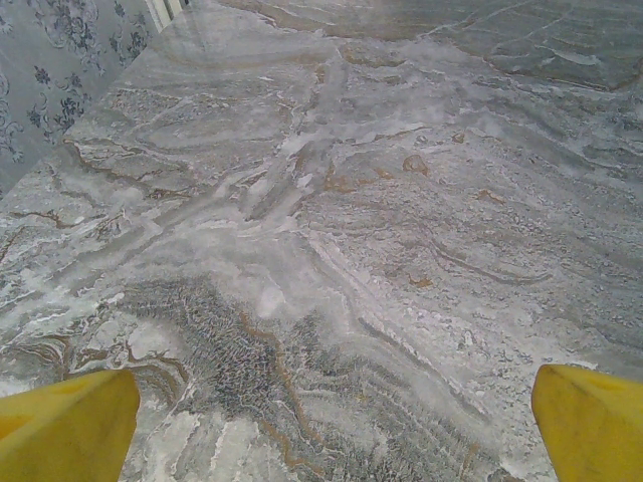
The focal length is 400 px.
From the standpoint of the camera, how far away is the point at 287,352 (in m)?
0.16

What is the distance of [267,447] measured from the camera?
0.14 meters

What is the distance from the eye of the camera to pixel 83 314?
0.18 metres

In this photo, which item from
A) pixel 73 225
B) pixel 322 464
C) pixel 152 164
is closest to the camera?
pixel 322 464

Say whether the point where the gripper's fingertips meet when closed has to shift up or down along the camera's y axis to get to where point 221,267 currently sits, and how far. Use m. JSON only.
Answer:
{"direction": "up", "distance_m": 0.023}

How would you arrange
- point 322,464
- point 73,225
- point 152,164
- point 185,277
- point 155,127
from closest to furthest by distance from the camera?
1. point 322,464
2. point 185,277
3. point 73,225
4. point 152,164
5. point 155,127

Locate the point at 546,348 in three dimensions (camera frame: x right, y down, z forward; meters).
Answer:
(0.084, 0.041, 0.149)

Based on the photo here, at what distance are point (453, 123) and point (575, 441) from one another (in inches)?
7.70

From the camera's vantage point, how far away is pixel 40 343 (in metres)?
0.17

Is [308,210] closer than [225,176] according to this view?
Yes

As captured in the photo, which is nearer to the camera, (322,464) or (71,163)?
(322,464)

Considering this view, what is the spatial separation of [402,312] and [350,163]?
0.316 ft

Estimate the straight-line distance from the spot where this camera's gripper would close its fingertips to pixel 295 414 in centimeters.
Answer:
5.9

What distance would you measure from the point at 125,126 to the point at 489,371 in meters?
0.27

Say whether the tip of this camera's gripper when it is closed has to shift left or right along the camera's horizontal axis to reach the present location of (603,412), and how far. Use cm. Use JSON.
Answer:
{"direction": "right", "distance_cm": 4.8}

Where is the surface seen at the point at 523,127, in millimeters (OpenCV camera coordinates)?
(115, -67, 228)

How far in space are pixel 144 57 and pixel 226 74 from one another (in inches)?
3.41

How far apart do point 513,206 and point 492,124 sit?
0.215 ft

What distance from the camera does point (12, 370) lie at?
165mm

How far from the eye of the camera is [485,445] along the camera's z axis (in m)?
0.13

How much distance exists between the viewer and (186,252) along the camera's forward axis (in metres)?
0.20

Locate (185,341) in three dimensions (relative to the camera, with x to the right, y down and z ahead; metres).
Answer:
(-0.059, 0.042, 0.165)

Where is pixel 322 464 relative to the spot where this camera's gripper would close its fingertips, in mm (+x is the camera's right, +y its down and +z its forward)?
(-3, 41, 40)

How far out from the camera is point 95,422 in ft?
0.26

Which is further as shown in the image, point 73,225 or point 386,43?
point 386,43

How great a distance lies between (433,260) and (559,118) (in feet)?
0.43

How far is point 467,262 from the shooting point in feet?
0.58
